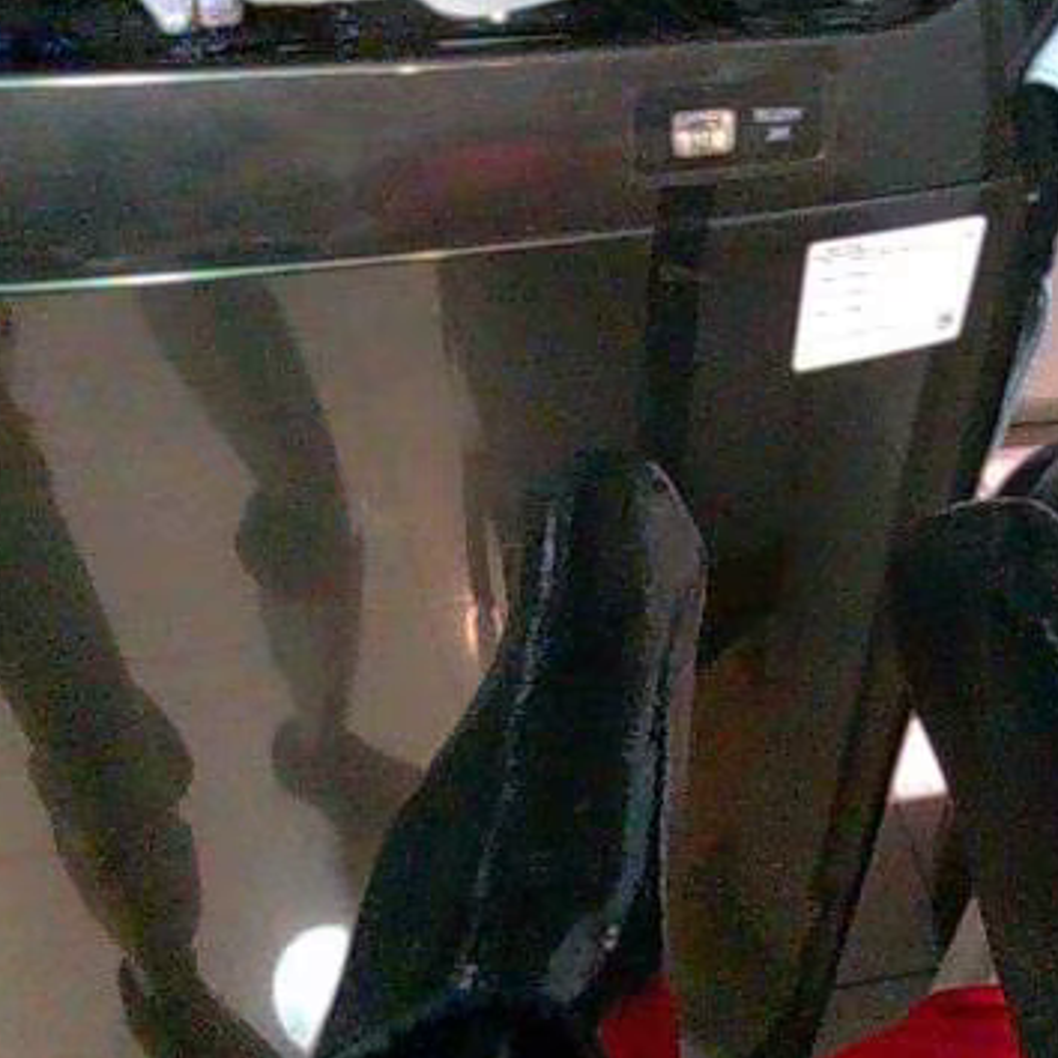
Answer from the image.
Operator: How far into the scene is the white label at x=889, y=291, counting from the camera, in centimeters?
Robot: 37.1 cm.
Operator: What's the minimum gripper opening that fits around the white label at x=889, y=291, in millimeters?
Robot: 57 mm.
